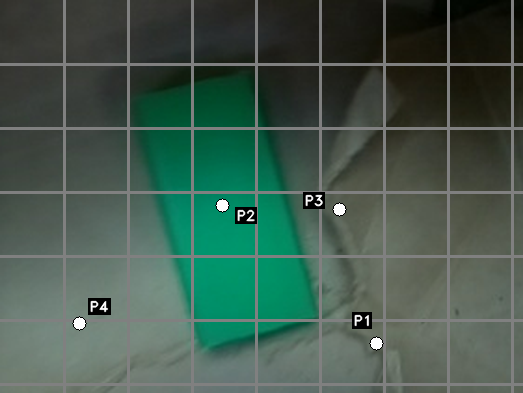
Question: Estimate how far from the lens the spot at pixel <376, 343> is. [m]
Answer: 0.158

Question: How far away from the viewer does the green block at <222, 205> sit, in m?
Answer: 0.155

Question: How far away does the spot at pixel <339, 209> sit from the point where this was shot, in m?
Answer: 0.162

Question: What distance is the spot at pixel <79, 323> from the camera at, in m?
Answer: 0.149

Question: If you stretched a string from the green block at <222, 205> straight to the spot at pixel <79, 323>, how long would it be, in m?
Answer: 0.046

